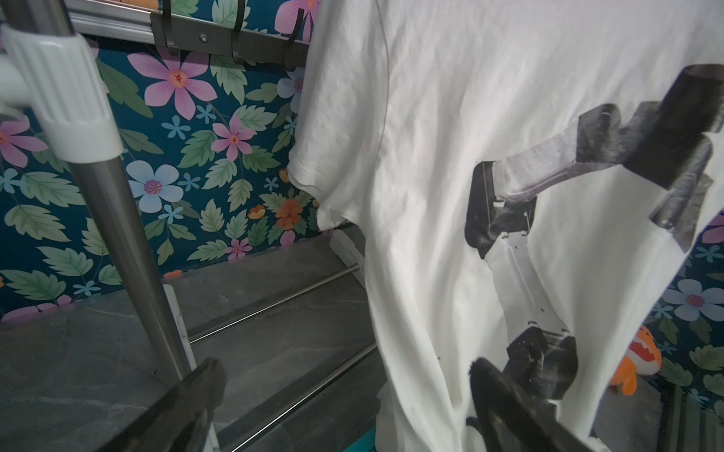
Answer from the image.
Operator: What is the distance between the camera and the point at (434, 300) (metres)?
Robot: 0.255 metres or so.
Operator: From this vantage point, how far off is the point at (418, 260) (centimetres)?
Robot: The depth is 24.2 centimetres.
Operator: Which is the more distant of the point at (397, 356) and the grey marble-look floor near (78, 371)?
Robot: The grey marble-look floor near (78, 371).
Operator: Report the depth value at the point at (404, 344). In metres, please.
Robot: Roughly 0.241 metres from the viewpoint.
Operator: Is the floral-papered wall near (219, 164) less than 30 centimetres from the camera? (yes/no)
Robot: no
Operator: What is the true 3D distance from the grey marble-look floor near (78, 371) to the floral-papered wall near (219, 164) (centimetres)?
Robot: About 34.7 centimetres apart.
